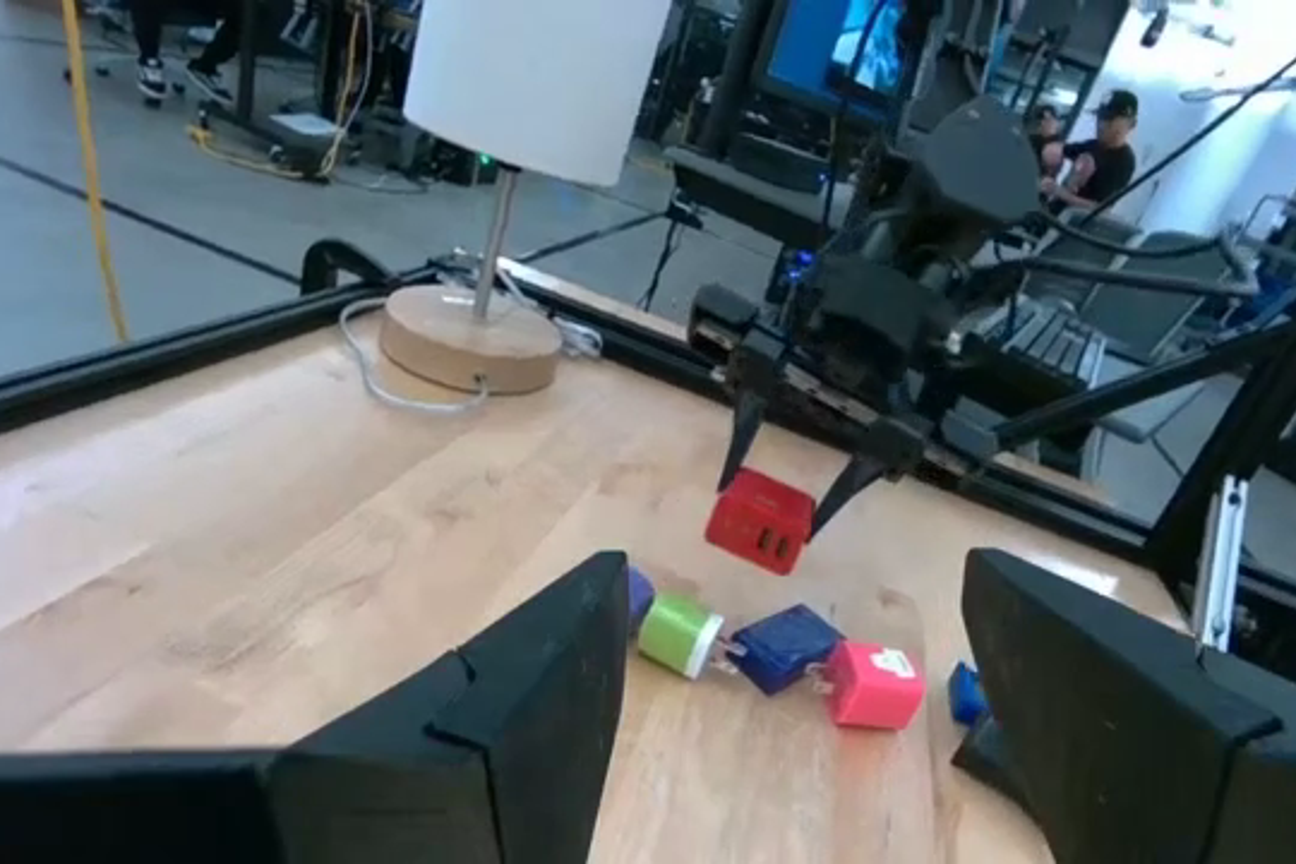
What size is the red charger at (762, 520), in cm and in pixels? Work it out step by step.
Physical span ≈ 4.6 cm
Edges: (718, 499), (805, 540)
Span in pixels = sqrt((805 - 718)^2 + (540 - 499)^2) = 96 px
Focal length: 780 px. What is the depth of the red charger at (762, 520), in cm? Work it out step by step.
Distance = focal length * physical span / span in pixels = 780 * 4.6 / 96 = 37.4 cm
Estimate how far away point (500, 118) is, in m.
0.498
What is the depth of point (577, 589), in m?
0.092
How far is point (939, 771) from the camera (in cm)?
38.3
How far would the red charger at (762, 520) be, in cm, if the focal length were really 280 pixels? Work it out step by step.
Distance = focal length * physical span / span in pixels = 280 * 4.6 / 96 = 13.4 cm
